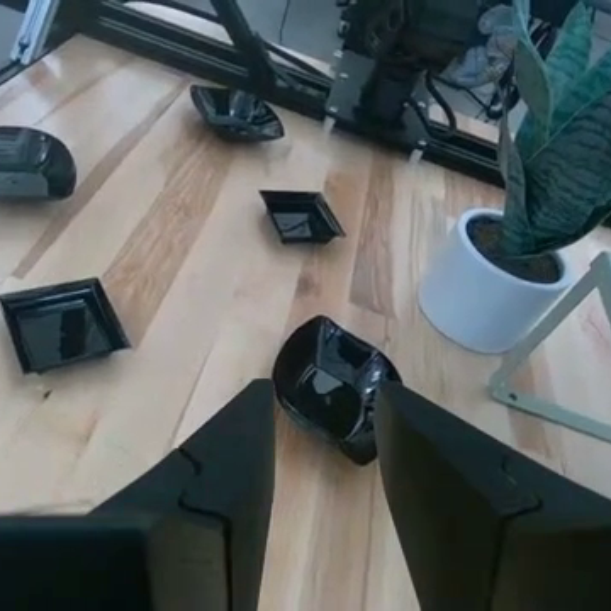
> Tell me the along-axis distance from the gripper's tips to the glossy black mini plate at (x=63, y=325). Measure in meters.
Looks like 0.219m.
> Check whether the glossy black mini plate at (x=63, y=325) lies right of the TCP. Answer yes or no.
No
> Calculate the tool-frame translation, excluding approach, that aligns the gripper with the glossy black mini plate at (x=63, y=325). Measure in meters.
Go 0.141m left and 0.071m down.
